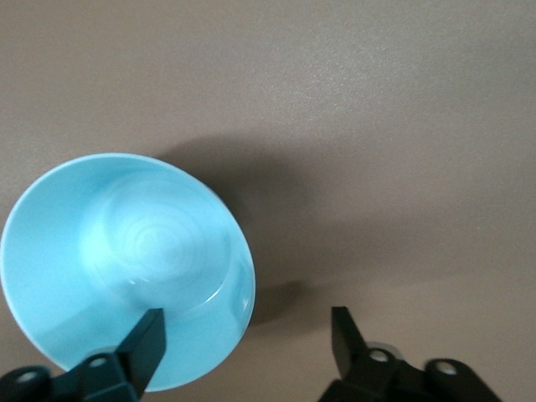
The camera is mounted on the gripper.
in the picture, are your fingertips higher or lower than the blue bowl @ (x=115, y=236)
Lower

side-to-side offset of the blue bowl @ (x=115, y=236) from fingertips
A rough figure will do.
Left 3 inches

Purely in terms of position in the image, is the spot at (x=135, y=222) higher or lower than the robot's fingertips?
Higher

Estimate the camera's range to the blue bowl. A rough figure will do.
8 inches

